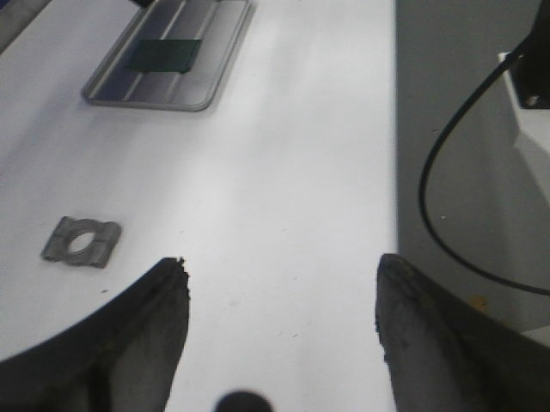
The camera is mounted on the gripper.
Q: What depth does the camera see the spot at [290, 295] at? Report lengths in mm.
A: approx. 299 millimetres
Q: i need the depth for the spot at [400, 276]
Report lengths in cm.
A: approx. 10.3 centimetres
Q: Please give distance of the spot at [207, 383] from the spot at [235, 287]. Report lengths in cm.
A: approx. 6.6 centimetres
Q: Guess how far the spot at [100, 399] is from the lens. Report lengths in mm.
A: approx. 71 millimetres
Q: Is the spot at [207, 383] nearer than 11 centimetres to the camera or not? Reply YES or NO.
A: NO
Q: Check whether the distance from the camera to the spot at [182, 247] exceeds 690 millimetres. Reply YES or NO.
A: NO
